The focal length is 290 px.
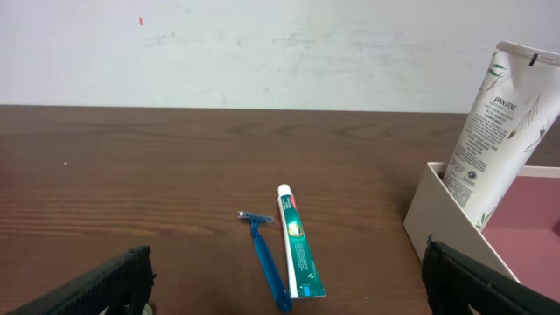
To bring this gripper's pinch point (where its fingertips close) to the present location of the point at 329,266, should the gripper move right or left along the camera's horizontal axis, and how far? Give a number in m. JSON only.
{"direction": "right", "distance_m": 0.049}

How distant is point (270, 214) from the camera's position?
348 mm

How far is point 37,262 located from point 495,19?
0.791 metres

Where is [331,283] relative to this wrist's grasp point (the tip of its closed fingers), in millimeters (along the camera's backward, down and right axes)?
(-179, 87, 49)

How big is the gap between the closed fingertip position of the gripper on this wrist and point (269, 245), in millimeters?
221

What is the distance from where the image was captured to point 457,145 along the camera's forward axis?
264mm

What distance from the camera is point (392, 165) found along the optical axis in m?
0.454

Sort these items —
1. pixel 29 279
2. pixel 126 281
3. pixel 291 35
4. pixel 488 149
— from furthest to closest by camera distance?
pixel 291 35, pixel 29 279, pixel 488 149, pixel 126 281

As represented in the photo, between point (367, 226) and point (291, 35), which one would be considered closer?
point (367, 226)

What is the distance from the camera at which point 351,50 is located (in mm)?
553

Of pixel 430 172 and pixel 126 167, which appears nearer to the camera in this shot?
pixel 430 172

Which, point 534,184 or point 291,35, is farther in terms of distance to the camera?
point 291,35

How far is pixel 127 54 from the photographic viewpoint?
530 millimetres

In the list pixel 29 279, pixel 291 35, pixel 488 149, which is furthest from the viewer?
pixel 291 35

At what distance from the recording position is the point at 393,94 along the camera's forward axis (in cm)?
60.9

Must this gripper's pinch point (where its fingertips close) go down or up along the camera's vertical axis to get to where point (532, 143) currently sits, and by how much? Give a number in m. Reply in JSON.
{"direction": "up", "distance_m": 0.045}

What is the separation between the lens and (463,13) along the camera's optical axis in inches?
20.82

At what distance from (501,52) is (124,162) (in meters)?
0.466

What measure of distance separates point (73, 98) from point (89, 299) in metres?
0.646

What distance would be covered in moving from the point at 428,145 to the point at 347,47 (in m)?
0.239

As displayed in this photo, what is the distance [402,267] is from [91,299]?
29.4 cm

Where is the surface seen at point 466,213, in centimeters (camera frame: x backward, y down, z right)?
(-25.5, 5.0, 16.7)

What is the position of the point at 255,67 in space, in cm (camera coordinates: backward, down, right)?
(-55.9, -17.8, -5.1)

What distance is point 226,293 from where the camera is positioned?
0.259 metres

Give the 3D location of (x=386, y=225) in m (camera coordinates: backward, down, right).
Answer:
(-0.343, 0.081, 0.126)

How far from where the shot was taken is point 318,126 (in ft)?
1.827

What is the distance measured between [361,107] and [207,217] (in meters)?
0.427
